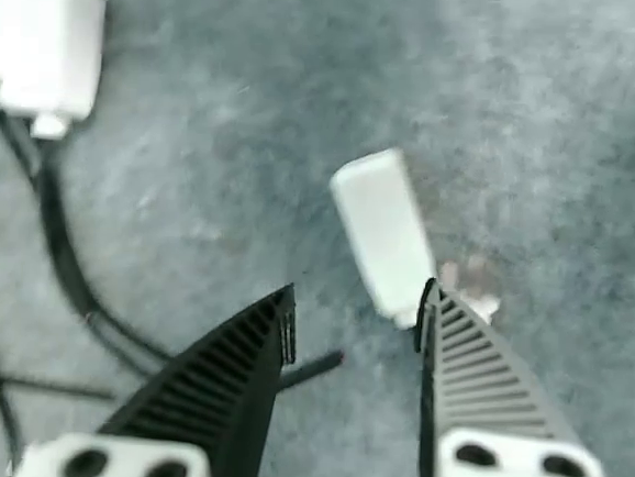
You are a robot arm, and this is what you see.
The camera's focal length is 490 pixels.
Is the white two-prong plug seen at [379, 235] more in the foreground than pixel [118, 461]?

no

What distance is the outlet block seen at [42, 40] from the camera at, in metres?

Depth: 0.177 metres.

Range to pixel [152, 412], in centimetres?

Pixel [152, 412] sits about 8.5 centimetres away.

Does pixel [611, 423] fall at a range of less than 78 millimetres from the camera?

no

